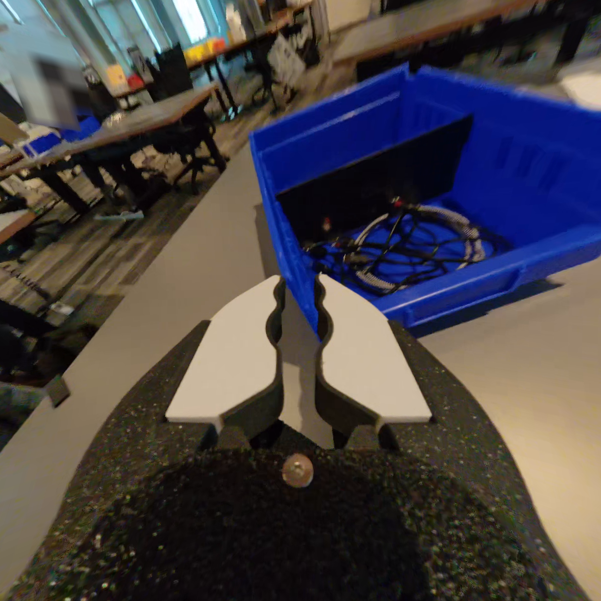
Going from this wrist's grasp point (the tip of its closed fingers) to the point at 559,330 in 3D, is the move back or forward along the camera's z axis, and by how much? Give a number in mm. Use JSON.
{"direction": "forward", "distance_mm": 36}

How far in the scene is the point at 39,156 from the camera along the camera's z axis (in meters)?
2.42

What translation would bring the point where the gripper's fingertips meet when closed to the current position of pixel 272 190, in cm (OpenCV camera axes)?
(-3.1, -11.1, 13.4)

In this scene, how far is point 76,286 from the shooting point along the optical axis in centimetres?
212.5

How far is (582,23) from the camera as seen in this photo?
3.832 feet

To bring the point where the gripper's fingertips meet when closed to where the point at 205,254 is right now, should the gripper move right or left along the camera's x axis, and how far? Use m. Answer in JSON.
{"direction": "left", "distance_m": 0.142}

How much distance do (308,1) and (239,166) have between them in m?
5.46

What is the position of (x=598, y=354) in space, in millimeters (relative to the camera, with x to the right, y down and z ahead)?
(195, 35, 165)

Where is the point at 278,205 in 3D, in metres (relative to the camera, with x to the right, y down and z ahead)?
(-0.021, -0.093, 0.247)

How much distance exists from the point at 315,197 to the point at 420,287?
0.15 metres

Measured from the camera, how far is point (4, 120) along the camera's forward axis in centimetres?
217.6

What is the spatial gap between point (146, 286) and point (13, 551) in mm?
274

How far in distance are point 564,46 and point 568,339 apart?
208.8 centimetres

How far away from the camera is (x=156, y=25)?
479.4 cm

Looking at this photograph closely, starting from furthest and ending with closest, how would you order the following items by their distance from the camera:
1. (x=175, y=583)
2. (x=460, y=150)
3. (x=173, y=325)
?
(x=173, y=325), (x=460, y=150), (x=175, y=583)

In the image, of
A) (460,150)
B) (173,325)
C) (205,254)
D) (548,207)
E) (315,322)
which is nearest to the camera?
(315,322)

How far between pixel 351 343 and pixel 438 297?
0.10 meters

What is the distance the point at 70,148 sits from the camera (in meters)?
2.14

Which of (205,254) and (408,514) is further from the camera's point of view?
(205,254)

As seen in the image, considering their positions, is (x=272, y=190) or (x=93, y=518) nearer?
(x=93, y=518)

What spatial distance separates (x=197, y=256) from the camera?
375mm

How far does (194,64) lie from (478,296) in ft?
15.54

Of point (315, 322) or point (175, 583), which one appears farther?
point (315, 322)

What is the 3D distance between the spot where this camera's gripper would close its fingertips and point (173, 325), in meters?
0.22

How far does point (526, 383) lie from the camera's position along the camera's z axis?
16.6 centimetres

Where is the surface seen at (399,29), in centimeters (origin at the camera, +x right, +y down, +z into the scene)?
(50.0, -136.5, 127.2)

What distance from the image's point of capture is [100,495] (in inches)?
1.94
